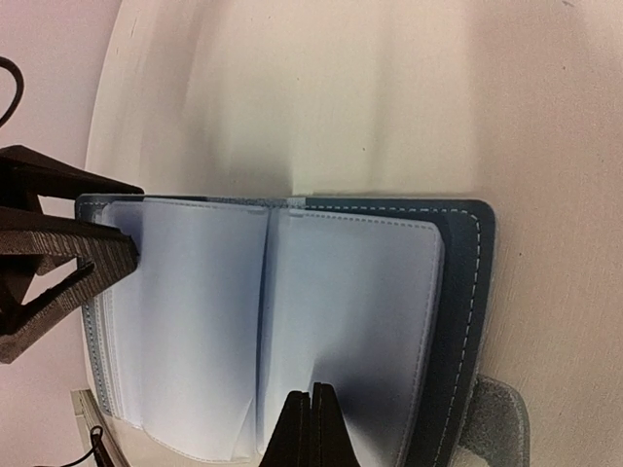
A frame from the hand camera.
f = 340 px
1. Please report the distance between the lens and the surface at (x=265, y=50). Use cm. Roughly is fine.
12
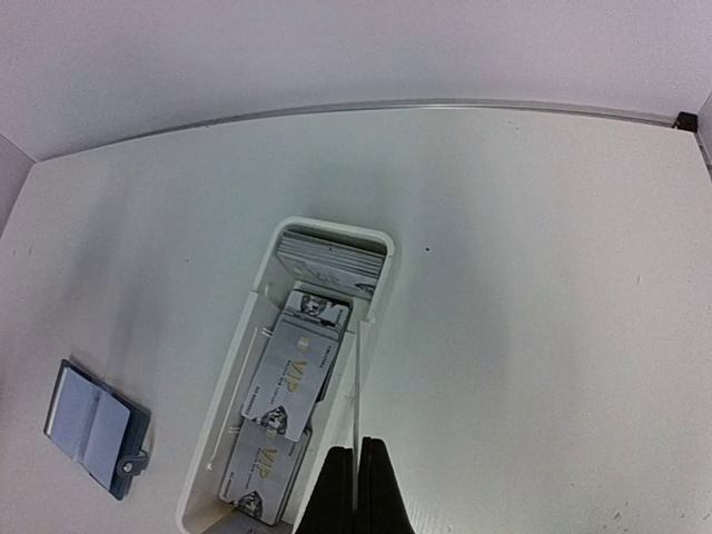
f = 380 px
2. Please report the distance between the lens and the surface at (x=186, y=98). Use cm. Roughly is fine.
45
